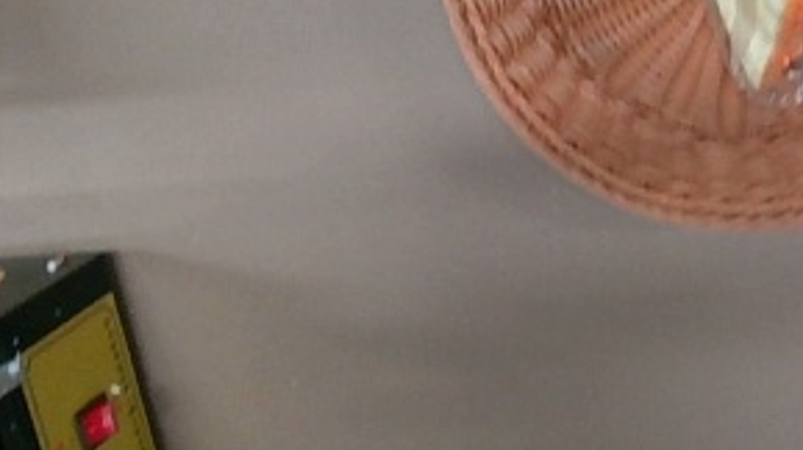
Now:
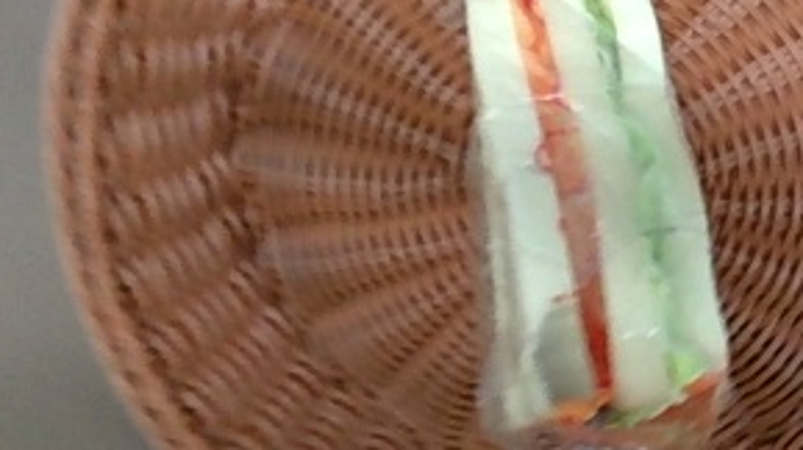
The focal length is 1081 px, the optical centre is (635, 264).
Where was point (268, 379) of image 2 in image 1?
[601, 119]
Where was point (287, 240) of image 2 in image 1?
[583, 34]
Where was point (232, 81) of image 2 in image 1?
out of view
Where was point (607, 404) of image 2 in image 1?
out of view
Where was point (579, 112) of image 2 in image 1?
out of view
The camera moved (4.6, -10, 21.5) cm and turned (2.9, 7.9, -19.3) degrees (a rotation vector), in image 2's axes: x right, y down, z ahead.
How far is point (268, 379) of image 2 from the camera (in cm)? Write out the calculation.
Same point in image 1: (601, 119)
Lens distortion: small
Corrected for the turn = (601, 119) rotated by (-2.9, -7.9, 19.3) degrees = (495, 144)
Shift in y = 144 − 379 = -235 px
Pixels from centre = 144 − 264 = -120 px
Depth = (focal length × move down − pixels from centre × move ahead) ÷ shift = (1081 × (-10) − (-120) × 21.5) ÷ (-235) = (-10810 − (-2580)) ÷ (-235) = -8230 ÷ (-235) = 35.0 cm
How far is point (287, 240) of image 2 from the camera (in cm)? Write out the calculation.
Same point in image 1: (583, 34)
Lens distortion: small
Corrected for the turn = (583, 34) rotated by (-2.9, -7.9, 19.3) degrees = (506, 58)
Shift in x = 506 − 287 = 219 px
Pixels from centre = 506 − 635 = -129 px
Depth = (focal length × move right − pixels from centre × move ahead) ÷ shift = (1081 × 4.6 − (-129) × 21.5) ÷ 219 = (4972.6 − (-2773.5)) ÷ 219 = 7746.1 ÷ 219 = 35.4 cm
